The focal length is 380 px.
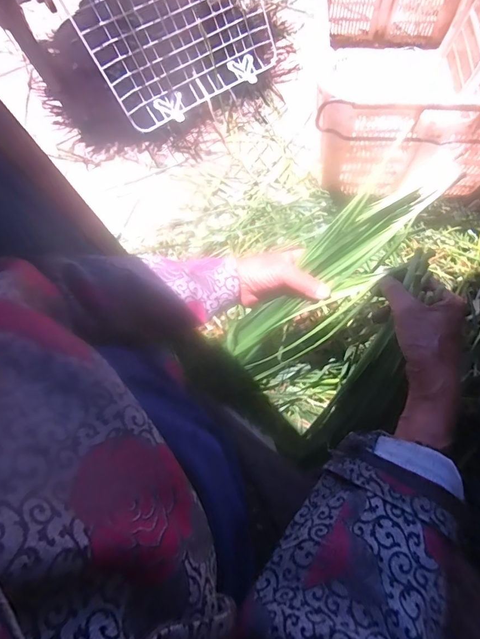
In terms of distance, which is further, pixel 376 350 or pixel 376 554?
pixel 376 350

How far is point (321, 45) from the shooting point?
1.11 m

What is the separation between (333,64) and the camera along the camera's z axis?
1.09m

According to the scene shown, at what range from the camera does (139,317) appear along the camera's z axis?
43.2cm

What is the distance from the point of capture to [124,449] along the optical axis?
24.2 cm

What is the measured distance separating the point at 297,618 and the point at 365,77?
1.28m

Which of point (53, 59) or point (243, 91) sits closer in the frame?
point (243, 91)

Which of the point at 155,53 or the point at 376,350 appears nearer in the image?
the point at 376,350

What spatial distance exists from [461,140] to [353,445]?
2.180ft

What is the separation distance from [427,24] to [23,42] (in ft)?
3.80

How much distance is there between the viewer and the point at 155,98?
90.1cm

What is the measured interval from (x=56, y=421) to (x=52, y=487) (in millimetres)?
32

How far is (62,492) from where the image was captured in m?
0.21

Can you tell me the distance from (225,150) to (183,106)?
158 mm

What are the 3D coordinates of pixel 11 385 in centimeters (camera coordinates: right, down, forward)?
(-11.3, 2.9, 21.5)

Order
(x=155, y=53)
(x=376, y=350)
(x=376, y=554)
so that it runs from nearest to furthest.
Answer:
1. (x=376, y=554)
2. (x=376, y=350)
3. (x=155, y=53)

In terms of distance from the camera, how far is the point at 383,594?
27.1 centimetres

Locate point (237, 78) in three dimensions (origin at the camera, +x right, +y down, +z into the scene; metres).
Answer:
(-0.003, -0.658, 0.944)

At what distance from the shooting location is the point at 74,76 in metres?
1.10

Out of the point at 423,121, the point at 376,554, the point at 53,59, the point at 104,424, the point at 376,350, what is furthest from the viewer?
the point at 53,59

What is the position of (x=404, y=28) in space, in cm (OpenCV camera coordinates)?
(53.7, -95.1, 105.3)

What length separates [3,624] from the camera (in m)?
0.16

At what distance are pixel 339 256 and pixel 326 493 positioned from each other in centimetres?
24.1
